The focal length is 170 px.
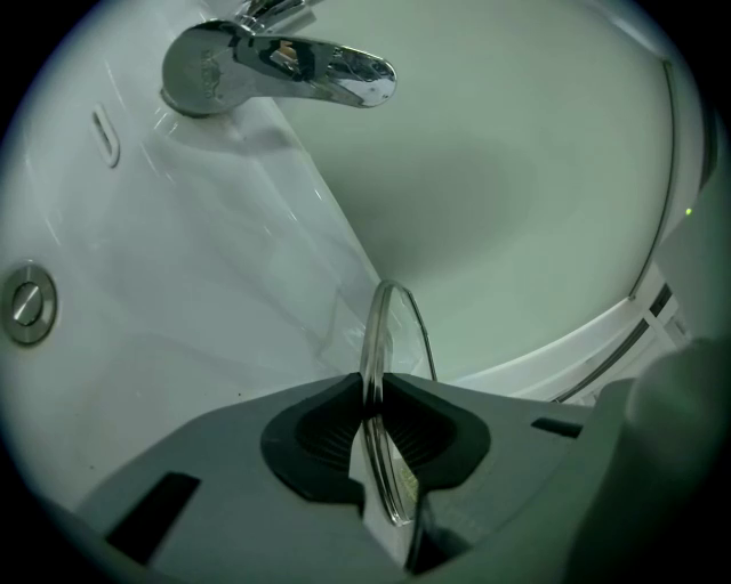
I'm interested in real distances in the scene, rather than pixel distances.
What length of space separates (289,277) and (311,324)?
0.177ft

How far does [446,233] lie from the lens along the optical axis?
33.0cm

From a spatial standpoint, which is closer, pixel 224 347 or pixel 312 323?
pixel 224 347

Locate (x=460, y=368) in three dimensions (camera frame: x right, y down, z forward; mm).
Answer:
(495, 411, 801)

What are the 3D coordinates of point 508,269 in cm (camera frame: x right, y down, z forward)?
(38.7, -5.9, 39.2)

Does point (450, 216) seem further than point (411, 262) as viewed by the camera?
No

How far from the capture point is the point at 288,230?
0.141m

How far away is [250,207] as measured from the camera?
117 mm

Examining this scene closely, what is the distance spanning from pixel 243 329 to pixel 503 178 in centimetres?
46.3

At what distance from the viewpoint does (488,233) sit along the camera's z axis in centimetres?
32.7

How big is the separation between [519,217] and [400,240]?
28.6 cm

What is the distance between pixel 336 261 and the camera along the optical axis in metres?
0.184

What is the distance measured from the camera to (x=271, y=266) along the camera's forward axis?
134 mm

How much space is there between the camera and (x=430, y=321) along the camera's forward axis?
51.3 cm

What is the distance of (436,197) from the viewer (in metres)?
0.283

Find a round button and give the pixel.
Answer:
[26, 306]

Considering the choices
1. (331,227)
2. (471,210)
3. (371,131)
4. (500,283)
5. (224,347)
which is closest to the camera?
(224,347)

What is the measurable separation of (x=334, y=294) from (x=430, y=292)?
0.317 meters
